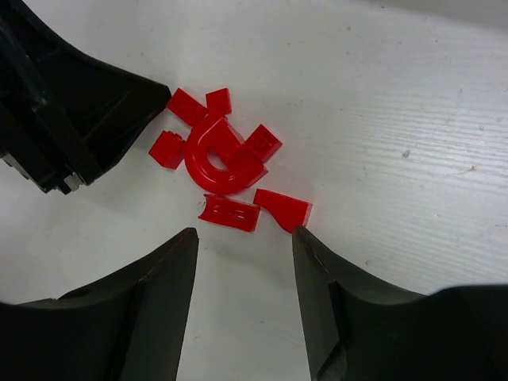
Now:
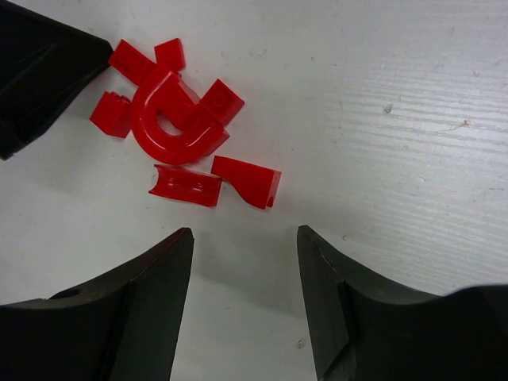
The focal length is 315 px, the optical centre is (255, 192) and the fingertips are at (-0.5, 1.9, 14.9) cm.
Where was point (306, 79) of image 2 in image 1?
[336, 126]
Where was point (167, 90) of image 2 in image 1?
[218, 132]
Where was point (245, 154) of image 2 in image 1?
[282, 188]
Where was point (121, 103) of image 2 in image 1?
[176, 141]
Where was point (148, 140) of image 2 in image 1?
[198, 173]
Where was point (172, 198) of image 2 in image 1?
[216, 223]
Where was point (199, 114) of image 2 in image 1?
[244, 153]
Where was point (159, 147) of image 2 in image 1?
[208, 179]
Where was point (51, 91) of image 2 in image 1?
[124, 131]
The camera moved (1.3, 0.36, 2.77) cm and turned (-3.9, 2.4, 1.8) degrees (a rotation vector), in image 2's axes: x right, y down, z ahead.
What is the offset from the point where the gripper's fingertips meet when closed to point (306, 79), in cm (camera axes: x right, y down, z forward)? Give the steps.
In image 1: (336, 126)
Lens distortion: small
With the camera's turn undone = (336, 126) rotated by (3.9, -2.4, -1.8) degrees = (321, 102)
Shift in y = 102 - 79 = 23 px
Pixels from centre = 102 - 192 = -90 px
Depth = (focal length * move down - pixels from centre * move ahead) / shift = (315 * 0.36 - (-90) * 2.77) / 23 = (113.4 - (-249.3)) / 23 = 362.7 / 23 = 15.8 cm
Right of the camera = (x - centre x) * depth / focal length = (306 - 255) * 15.8 / 315 = 2.6 cm
Down from the camera = (y - centre y) * depth / focal length = (79 - 192) * 15.8 / 315 = -5.7 cm
From the fingertips = (right, down, depth) - fingertips = (2.6, -5.7, 15.8) - (-0.5, 1.9, 14.9) = (3.1, -7.6, 0.9) cm
If I closed now, would that point be between the fingertips? no
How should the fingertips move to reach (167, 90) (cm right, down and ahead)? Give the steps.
In image 1: (218, 132)
Lens distortion: small
With the camera's turn undone = (218, 132) rotated by (3.9, -2.4, -1.8) degrees = (202, 110)
Shift in x = 202 - 167 = 35 px
Pixels from centre = 202 - 255 = -53 px
Depth = (focal length * move right - pixels from centre * move ahead) / shift = (315 * 1.3 - (-53) * 2.77) / 35 = (409.5 - (-146.81)) / 35 = 556.31 / 35 = 15.9 cm
Right of the camera = (x - centre x) * depth / focal length = (167 - 255) * 15.9 / 315 = -4.4 cm
Down from the camera = (y - centre y) * depth / focal length = (90 - 192) * 15.9 / 315 = -5.1 cm
From the fingertips = (right, down, depth) - fingertips = (-4.4, -5.1, 15.9) - (-0.5, 1.9, 14.9) = (-3.9, -7.0, 1.0) cm
If I closed now, would that point be between the fingertips? no
